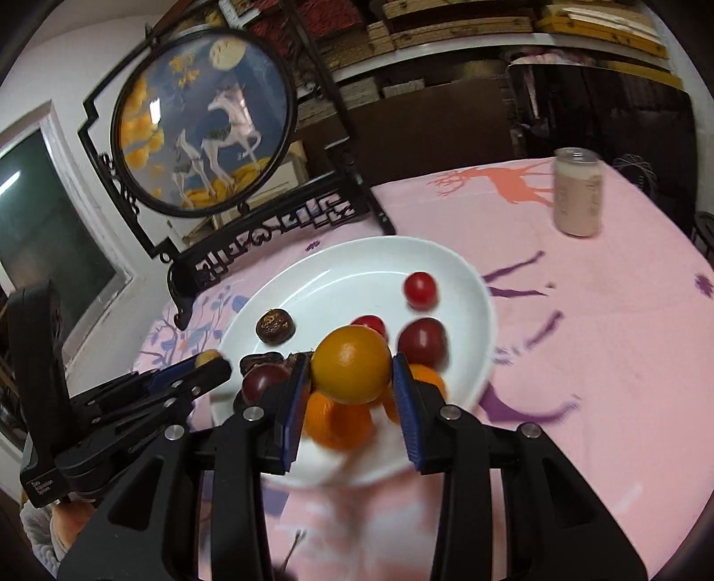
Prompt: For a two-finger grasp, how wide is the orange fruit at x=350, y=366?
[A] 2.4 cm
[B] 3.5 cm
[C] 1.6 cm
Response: B

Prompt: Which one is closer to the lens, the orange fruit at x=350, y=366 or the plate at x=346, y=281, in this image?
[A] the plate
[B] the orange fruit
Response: B

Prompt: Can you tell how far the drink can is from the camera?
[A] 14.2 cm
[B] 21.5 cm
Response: B

